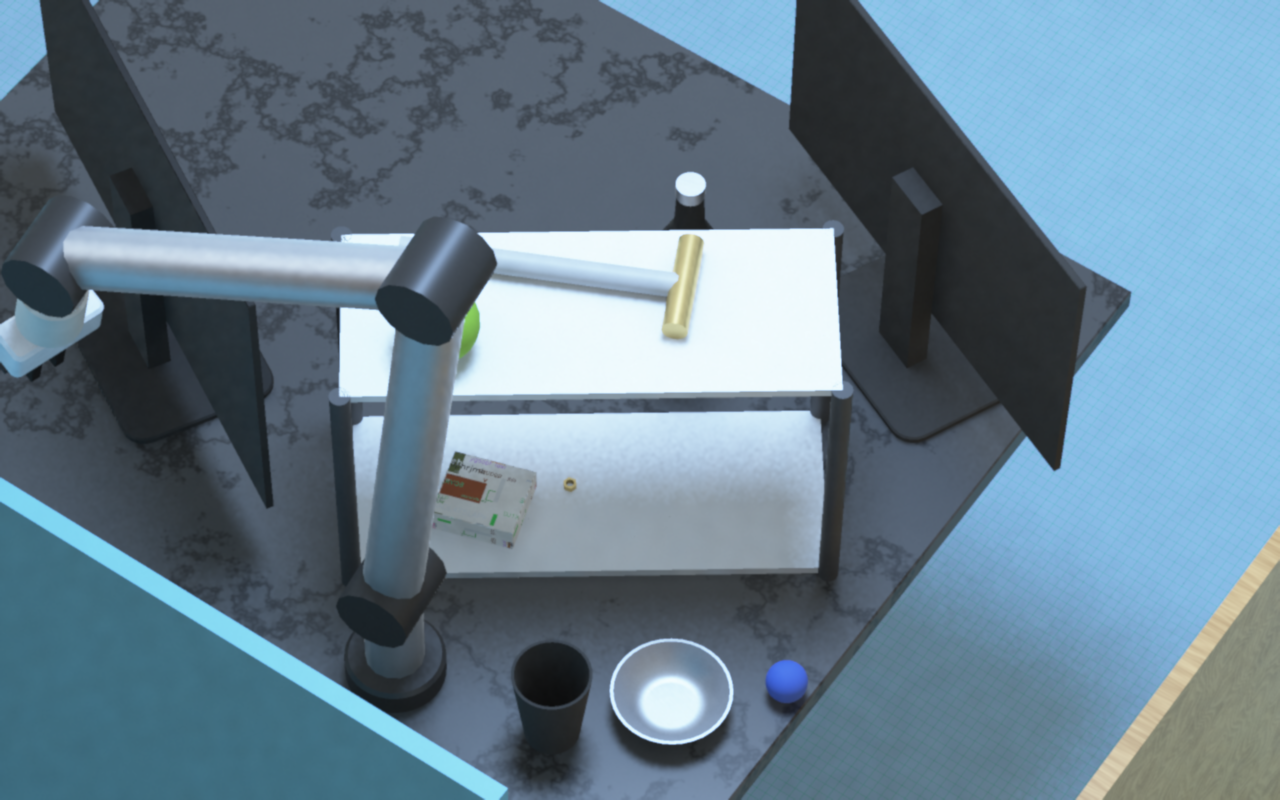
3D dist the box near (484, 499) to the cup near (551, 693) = 23 cm
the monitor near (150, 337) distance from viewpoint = 516 cm
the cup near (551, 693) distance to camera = 496 cm
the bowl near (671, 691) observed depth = 499 cm
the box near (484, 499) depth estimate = 507 cm
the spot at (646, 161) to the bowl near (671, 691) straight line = 67 cm
